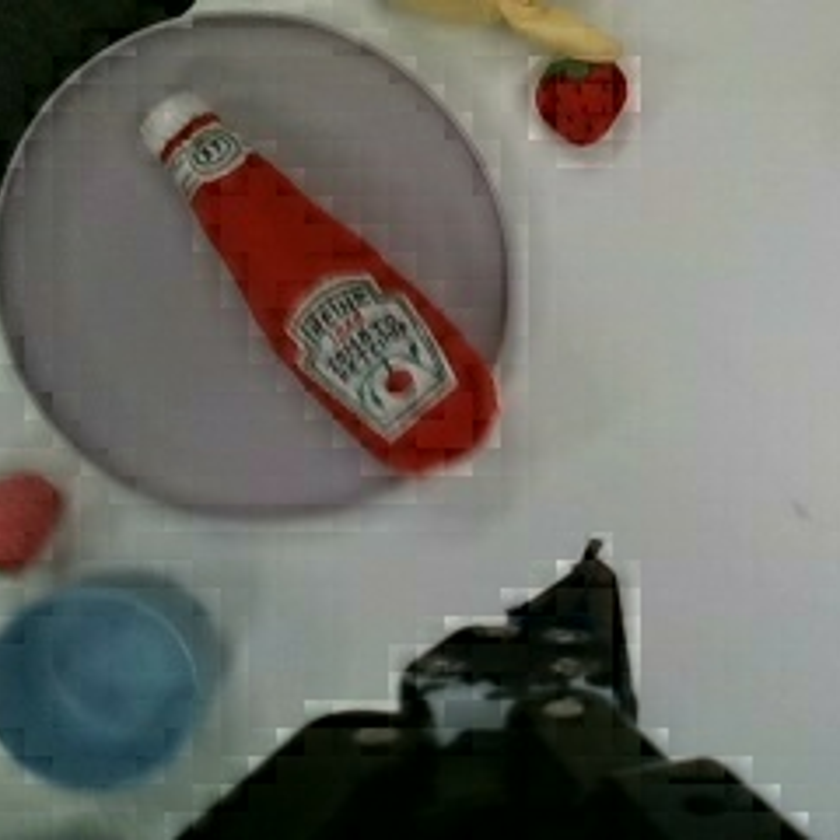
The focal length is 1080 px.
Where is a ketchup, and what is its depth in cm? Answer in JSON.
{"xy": [379, 358], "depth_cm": 45.6}
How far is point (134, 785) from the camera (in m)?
0.524
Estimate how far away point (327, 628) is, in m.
0.530
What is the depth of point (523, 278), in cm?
53.5
